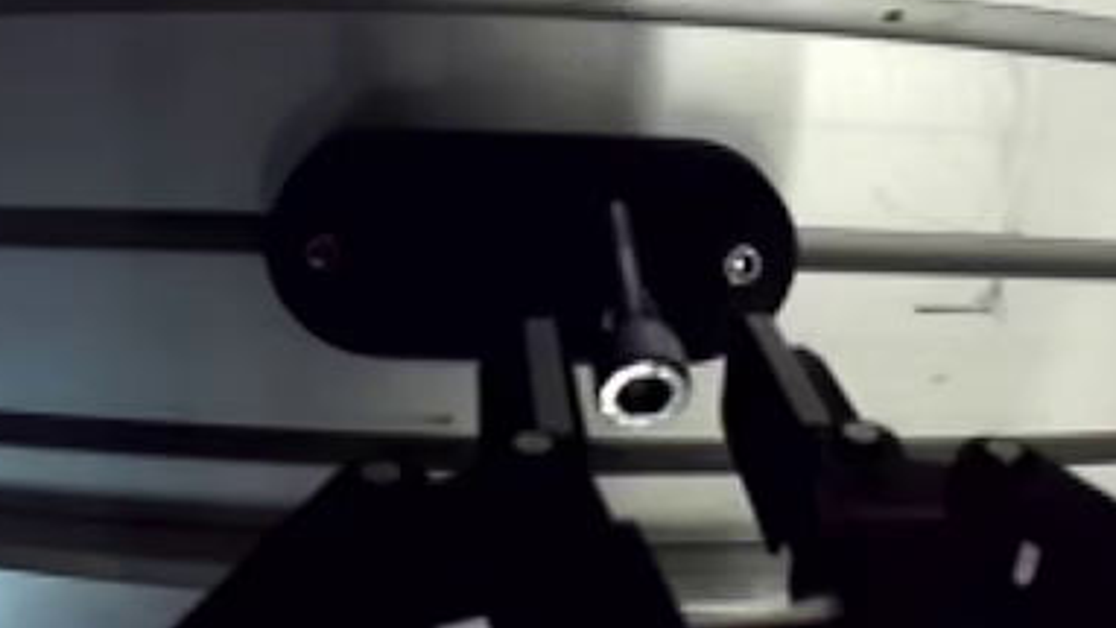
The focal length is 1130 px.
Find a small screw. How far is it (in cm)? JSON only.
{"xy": [743, 261], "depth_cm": 21.8}
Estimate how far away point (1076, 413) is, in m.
0.238
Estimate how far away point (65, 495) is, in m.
0.252
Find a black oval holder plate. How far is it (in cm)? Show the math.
Location: (436, 243)
Edges: (267, 245), (796, 245)
Size in the image = 796 - 267 = 529 px
Real size: about 10.4 cm
Depth = focal length * real size / size in the image = 1130 * 10.4 / 529 = 22.2 cm
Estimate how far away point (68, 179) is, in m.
0.222
